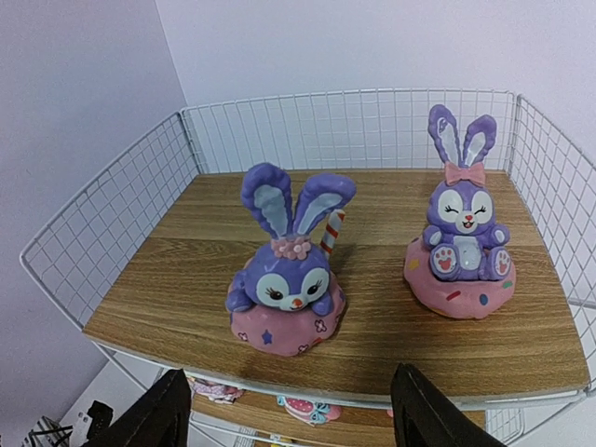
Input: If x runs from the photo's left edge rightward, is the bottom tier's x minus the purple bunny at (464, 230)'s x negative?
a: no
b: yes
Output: b
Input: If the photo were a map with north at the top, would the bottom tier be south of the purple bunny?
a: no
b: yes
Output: b
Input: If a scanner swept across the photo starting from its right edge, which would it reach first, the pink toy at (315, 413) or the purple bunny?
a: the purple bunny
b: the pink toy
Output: a
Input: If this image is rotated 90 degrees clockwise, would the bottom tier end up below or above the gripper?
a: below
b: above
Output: a
